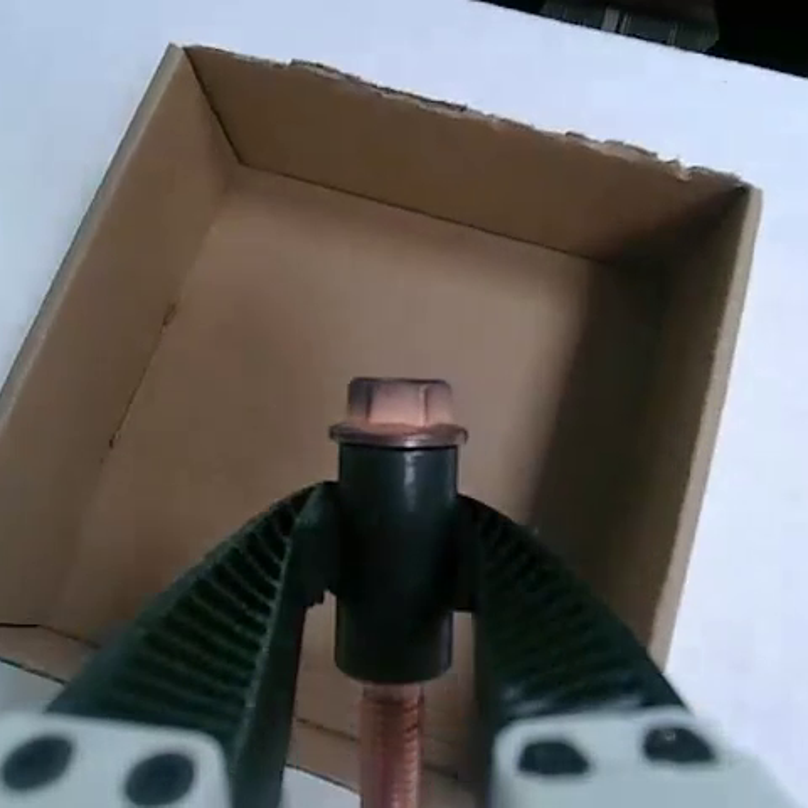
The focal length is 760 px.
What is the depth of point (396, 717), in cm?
13.0
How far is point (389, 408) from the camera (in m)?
0.127
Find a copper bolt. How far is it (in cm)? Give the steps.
Position in the image: (391, 707)
Edge pixels: (361, 746), (419, 746)
Span in pixels = 419 − 361 = 58 px
Physical span ≈ 1.0 cm
Distance from the camera = focal length × physical span ÷ span in pixels = 760 × 1.0 ÷ 58 = 13.1 cm
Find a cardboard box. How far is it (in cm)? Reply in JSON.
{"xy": [300, 228], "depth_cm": 23.2}
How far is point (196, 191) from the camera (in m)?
0.219
